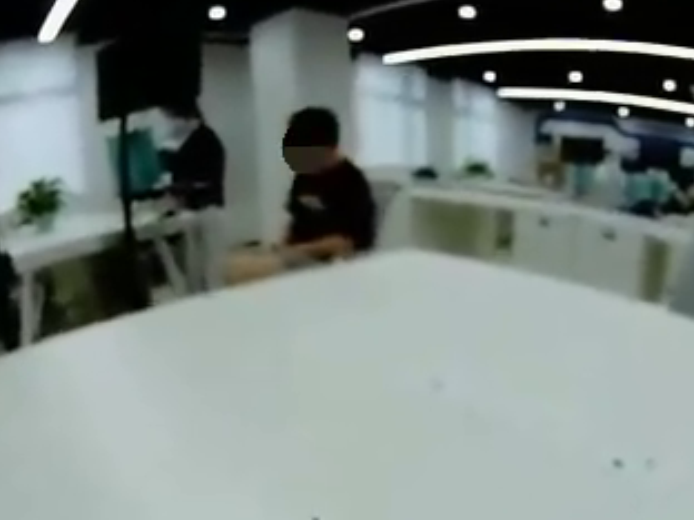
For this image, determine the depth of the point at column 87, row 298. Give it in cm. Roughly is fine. Somewhere near 251 cm.
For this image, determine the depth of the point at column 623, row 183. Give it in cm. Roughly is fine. Somewhere near 421 cm.
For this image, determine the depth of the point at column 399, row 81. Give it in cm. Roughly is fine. Somewhere near 522 cm.
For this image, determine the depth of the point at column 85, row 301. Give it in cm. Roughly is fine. Somewhere near 251 cm.
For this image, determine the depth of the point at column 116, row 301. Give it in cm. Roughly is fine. Somewhere near 257 cm.
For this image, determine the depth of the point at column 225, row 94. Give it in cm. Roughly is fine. Somewhere near 438 cm.
